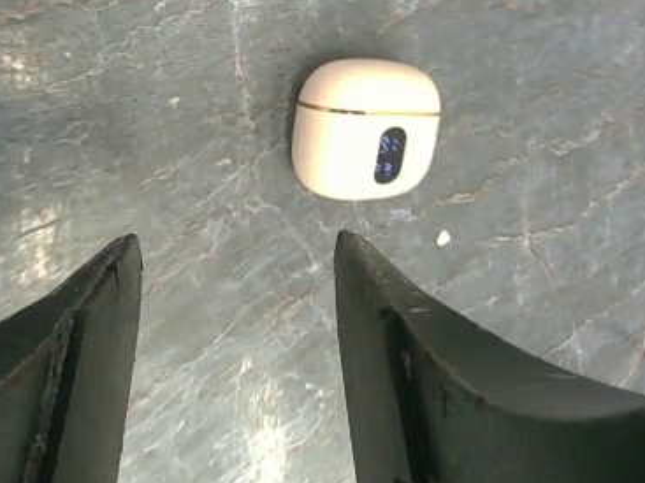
Q1. What's the remaining forward stroke to the beige case at <354, 99> (inches)?
A1. Around 2.6 in.

Q2. does the tool need to go right to center on the beige case at <354, 99>
A2. Yes.

